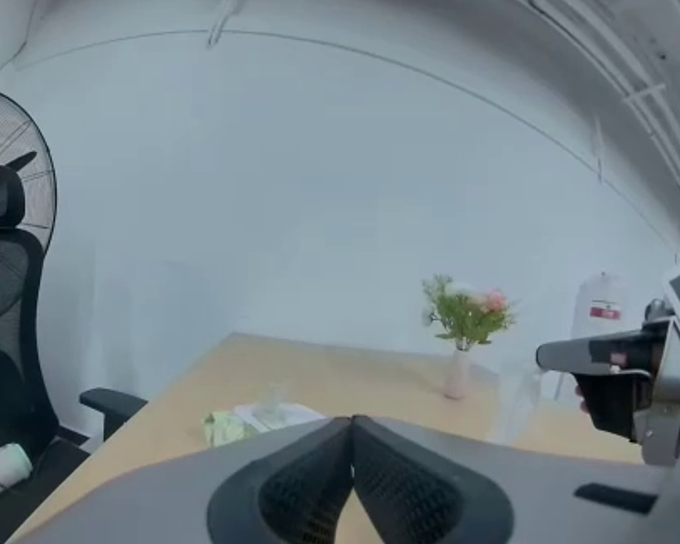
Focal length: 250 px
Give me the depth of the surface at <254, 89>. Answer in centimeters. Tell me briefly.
The depth of the surface at <254, 89> is 93.5 cm.
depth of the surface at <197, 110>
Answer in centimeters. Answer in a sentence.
Looking through the camera, the surface at <197, 110> is about 89.3 cm away.
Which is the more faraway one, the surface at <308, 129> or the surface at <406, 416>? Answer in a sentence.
Checking the surface at <308, 129> against the surface at <406, 416>, the farther from the camera turns out to be the surface at <308, 129>.
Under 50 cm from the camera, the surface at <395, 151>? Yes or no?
no
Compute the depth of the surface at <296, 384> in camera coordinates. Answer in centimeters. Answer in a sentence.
In camera coordinates, the surface at <296, 384> has a depth of 51.5 cm.
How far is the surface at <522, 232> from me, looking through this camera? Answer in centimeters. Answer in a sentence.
The camera is separated from the surface at <522, 232> by 112.9 cm.
